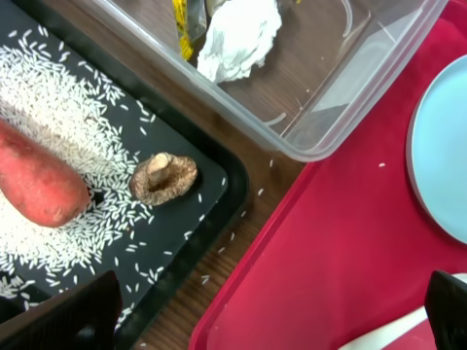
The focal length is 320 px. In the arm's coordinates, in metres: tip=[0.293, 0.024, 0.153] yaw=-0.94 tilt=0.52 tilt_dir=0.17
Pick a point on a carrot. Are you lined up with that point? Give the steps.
Carrot: at (38, 181)
Going straight down, the gripper lands at: (225, 219)
Gap right in the picture ~ -0.115 m
Gap up in the picture ~ 0.029 m
Picture right, in the arm's axes = (cos(yaw), sin(yaw)) = (cos(-0.94), sin(-0.94)) = (0.590, -0.808)
Picture up, in the arm's axes = (-sin(yaw), cos(yaw)) = (0.808, 0.590)
Move = gap right * picture right + gap up * picture up = -0.115 * (0.590, -0.808) + 0.029 * (0.808, 0.590) = (-0.044, 0.110) m
New position = tip + move = (0.293, 0.024) + (-0.044, 0.110) = (0.249, 0.134) m
Distance to move = sqrt((-0.044)**2 + 0.110**2) = 0.118 m
Lined up (within 0.02 m)? 0.118 >= 0.02, so no
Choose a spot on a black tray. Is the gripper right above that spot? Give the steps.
Black tray: at (224, 195)
Going straight down, the gripper lands at: (225, 219)
Gap right in the picture ~ -0.001 m
Gap up in the picture ~ 0.018 m
Picture right, in the arm's axes = (cos(yaw), sin(yaw)) = (cos(-0.94), sin(-0.94)) = (0.590, -0.808)
Picture up, in the arm's axes = (-sin(yaw), cos(yaw)) = (0.808, 0.590)
Move = gap right * picture right + gap up * picture up = -0.001 * (0.590, -0.808) + 0.018 * (0.808, 0.590) = (0.014, 0.011) m
New position = tip + move = (0.293, 0.024) + (0.014, 0.011) = (0.307, 0.035) m
Distance to move = sqrt(0.014**2 + 0.011**2) = 0.018 m
Lined up (within 0.02 m)? 0.018 < 0.02, so yes
